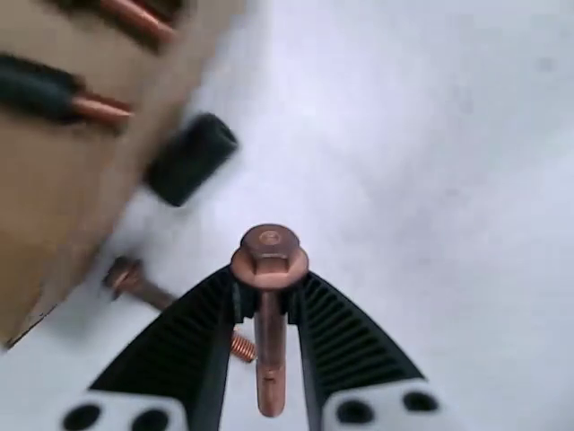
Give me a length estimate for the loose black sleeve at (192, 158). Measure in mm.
About 40 mm

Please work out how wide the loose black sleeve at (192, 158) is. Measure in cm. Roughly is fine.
About 2 cm

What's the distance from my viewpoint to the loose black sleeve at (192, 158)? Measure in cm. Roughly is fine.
About 15 cm

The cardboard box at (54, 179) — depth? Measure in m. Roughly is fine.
About 0.17 m

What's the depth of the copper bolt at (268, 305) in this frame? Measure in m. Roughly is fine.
About 0.12 m

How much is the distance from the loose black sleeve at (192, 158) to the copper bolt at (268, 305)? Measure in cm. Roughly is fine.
About 7 cm

